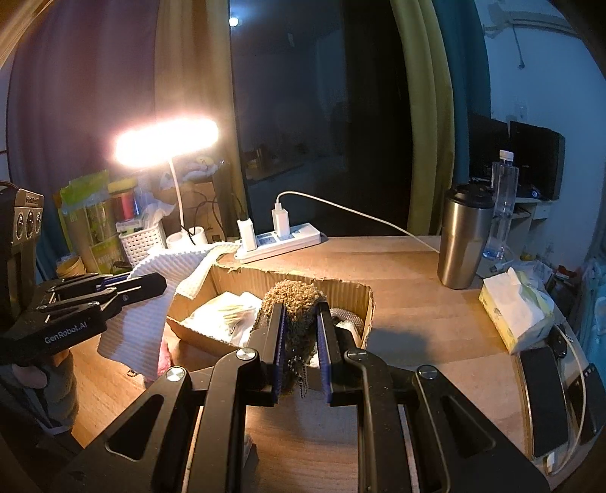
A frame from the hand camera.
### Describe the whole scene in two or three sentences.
Black gripper jaws hold a fuzzy brown object over an open cardboard box, with another black gripper at the left. Around the box are a glowing lamp, a white power strip, a metal tumbler, a clear bottle, a pack of tissues and phones. Curtains hang beside a dark window in the background.

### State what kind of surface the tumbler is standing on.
A light wooden tabletop

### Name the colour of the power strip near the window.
White

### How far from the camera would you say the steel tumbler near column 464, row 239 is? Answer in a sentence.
The steel tumbler near column 464, row 239 sits about 28.9 centimeters away.

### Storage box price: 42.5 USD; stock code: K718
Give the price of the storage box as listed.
42.5 USD

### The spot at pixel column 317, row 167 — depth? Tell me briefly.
Close to 83.6 centimeters.

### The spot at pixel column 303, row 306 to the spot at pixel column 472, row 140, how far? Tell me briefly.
Around 145.6 centimeters.

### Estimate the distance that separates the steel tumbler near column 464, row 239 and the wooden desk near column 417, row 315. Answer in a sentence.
They're about 13.6 centimeters apart.

